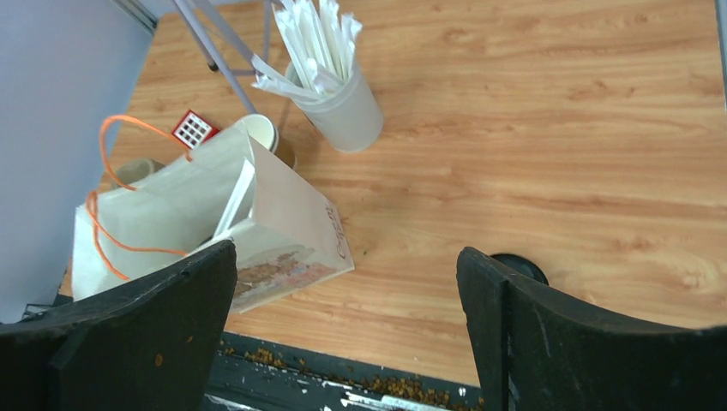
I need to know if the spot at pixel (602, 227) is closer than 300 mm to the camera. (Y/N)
N
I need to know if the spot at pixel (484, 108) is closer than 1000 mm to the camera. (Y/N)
Y
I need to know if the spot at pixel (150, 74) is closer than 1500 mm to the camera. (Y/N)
Y
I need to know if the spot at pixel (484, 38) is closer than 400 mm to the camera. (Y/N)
N
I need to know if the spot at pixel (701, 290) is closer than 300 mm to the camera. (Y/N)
N
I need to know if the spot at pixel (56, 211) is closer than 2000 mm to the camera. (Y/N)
Y
